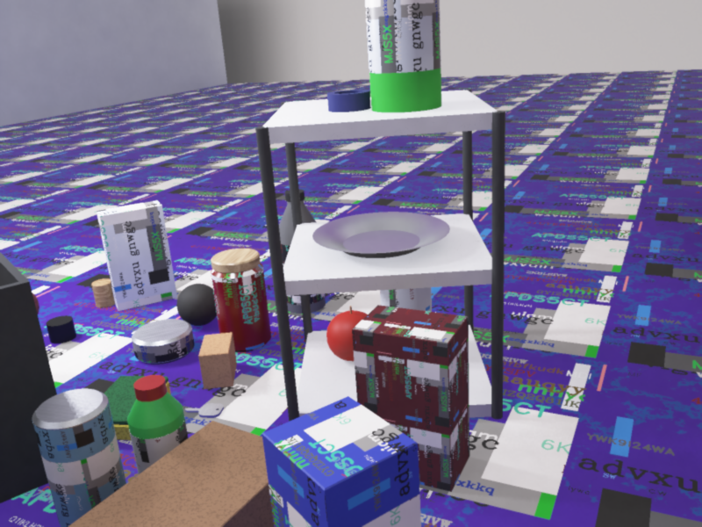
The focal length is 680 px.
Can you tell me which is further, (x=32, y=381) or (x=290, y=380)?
(x=290, y=380)

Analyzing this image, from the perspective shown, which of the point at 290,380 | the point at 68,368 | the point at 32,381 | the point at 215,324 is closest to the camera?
the point at 32,381

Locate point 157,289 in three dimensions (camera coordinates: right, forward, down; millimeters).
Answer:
(-333, 1167, 45)

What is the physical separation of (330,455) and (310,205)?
134.9 cm

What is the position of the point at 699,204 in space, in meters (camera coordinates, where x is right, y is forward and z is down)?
(0.775, 1.505, -0.132)

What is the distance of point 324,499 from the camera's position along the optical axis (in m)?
0.376

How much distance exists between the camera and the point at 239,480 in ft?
1.942

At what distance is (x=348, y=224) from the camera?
0.863 meters

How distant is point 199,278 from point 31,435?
1.968ft

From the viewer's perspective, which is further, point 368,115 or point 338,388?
point 338,388

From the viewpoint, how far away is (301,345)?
0.979 m

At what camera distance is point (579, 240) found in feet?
4.367

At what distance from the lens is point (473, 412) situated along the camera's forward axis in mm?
773

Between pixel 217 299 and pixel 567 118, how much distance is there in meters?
2.209

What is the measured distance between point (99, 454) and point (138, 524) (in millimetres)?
98

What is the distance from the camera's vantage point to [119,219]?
3.629 feet

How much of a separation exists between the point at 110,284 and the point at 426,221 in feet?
1.985

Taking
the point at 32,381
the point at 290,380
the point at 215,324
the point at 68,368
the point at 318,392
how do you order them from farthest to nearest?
the point at 215,324
the point at 68,368
the point at 318,392
the point at 290,380
the point at 32,381

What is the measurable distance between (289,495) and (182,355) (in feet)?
1.900

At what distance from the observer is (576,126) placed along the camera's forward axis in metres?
2.578

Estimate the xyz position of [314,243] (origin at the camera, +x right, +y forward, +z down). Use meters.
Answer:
(-0.045, 0.838, -0.024)

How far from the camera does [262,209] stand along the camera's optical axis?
1722 millimetres

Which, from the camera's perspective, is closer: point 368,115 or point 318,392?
point 368,115
